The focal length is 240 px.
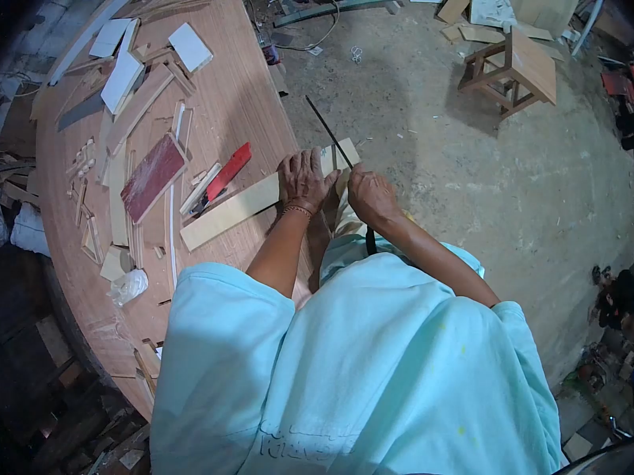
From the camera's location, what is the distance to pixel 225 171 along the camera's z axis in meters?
0.451

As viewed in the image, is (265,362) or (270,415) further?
(265,362)

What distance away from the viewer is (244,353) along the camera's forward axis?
16.8cm

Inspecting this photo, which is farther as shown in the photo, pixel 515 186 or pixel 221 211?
pixel 515 186

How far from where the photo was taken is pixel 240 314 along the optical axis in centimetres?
19.8

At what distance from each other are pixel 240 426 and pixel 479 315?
24.6 centimetres

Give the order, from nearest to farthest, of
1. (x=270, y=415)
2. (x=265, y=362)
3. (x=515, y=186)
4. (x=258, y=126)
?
(x=270, y=415) < (x=265, y=362) < (x=258, y=126) < (x=515, y=186)

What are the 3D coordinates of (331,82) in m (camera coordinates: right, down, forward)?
(0.066, -0.804, 1.074)

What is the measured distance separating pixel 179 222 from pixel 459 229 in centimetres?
131.8

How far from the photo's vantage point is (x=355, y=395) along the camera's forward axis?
132 mm

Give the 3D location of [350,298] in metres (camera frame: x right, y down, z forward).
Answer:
(0.032, 0.058, 0.226)

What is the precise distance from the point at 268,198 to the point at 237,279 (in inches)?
9.97

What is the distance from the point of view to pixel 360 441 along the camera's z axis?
121 millimetres

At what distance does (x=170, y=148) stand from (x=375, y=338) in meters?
0.520

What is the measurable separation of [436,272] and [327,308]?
16.2 cm

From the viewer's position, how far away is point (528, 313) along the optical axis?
1.316 meters

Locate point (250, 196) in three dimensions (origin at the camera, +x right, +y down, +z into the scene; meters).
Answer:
(-0.129, -0.080, 0.459)

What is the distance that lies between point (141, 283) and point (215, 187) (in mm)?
335

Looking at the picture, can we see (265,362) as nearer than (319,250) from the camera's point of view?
Yes

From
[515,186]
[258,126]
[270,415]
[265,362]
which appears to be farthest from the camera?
[515,186]

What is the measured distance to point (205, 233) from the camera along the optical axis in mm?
482

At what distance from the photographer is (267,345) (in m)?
0.189

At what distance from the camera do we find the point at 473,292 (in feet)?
0.881
